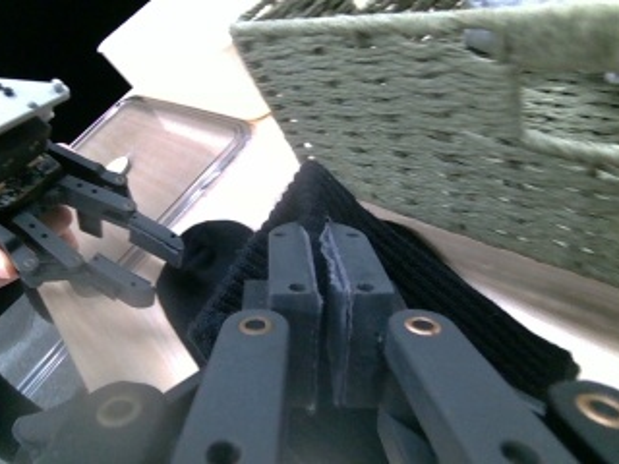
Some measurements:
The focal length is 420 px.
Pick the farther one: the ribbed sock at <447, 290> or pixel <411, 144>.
pixel <411, 144>

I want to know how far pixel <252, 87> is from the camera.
35.2 centimetres

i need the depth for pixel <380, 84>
17.8 centimetres

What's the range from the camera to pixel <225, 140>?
38.2 centimetres

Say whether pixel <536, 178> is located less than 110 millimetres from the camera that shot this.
no

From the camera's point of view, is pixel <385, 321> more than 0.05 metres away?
yes

